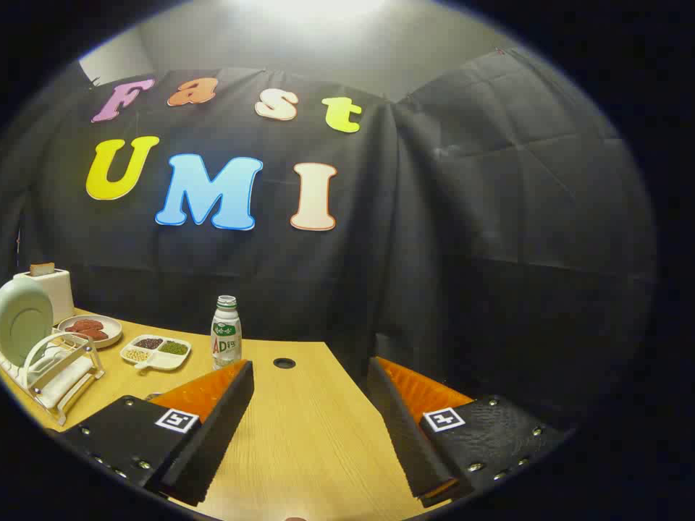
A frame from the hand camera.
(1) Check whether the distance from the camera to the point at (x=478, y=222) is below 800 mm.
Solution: yes
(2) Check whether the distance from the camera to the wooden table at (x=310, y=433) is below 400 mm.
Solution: yes
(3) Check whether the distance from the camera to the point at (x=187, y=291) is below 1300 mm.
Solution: yes
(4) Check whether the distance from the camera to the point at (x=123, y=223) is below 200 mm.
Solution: no
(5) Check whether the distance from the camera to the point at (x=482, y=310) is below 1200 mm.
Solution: yes
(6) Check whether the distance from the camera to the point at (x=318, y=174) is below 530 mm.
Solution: no
